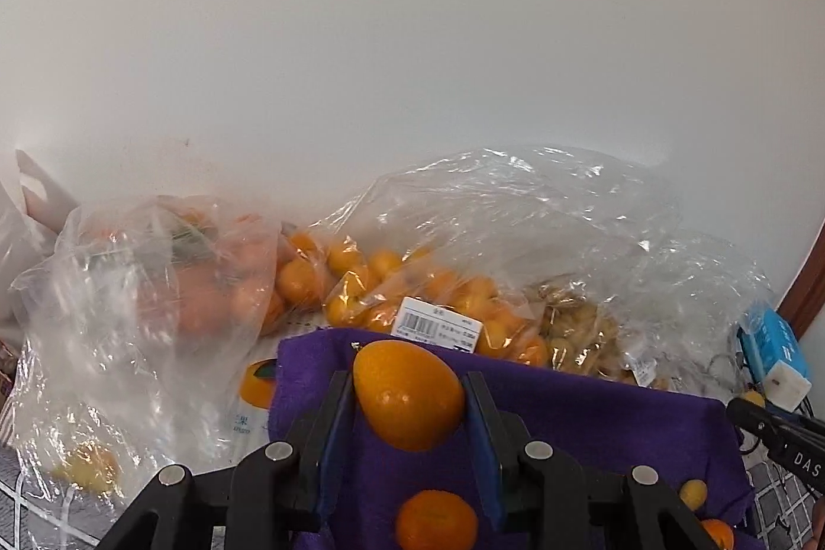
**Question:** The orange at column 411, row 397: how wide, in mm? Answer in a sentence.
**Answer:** The real-world width of the orange at column 411, row 397 is close to 30 mm.

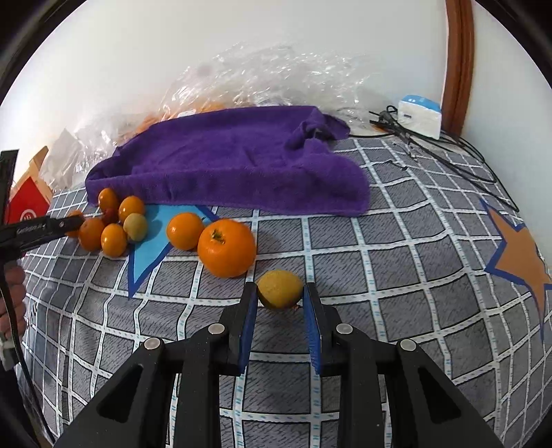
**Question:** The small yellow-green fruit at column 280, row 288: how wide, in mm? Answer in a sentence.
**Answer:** The real-world width of the small yellow-green fruit at column 280, row 288 is close to 24 mm.

